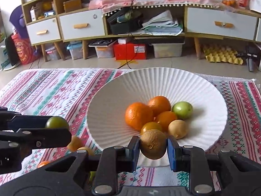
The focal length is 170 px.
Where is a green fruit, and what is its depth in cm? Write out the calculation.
Location: (181, 110)
Endpoints: (177, 102), (189, 118)
Span in pixels = sqrt((189 - 177)**2 + (118 - 102)**2) = 20 px
Actual span ~ 3.1 cm
Depth = focal length * actual span / span in pixels = 170 * 3.1 / 20 = 26.4 cm
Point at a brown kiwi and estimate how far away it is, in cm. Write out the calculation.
Location: (152, 144)
Endpoints: (153, 129), (153, 159)
Span in pixels = 159 - 129 = 30 px
Actual span ~ 2.5 cm
Depth = focal length * actual span / span in pixels = 170 * 2.5 / 30 = 14.2 cm
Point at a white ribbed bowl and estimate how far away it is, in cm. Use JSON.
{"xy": [108, 101], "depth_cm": 28.3}
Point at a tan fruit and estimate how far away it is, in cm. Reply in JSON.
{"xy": [177, 129], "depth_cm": 21.7}
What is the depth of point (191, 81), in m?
0.304
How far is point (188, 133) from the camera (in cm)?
23.1
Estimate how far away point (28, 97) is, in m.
0.350
